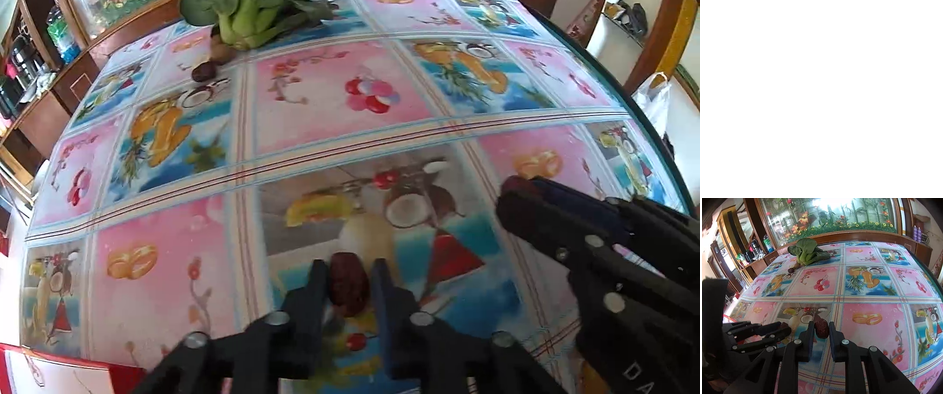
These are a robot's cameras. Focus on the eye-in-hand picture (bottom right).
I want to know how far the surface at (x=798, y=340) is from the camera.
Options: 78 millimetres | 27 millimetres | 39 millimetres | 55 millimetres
78 millimetres
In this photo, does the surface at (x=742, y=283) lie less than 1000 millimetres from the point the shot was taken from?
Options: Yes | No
No
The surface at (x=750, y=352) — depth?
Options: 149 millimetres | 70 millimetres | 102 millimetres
70 millimetres
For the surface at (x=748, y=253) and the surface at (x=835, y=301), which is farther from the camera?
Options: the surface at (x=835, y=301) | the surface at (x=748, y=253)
the surface at (x=748, y=253)
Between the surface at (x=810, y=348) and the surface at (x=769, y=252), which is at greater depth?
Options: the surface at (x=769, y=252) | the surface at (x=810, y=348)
the surface at (x=769, y=252)
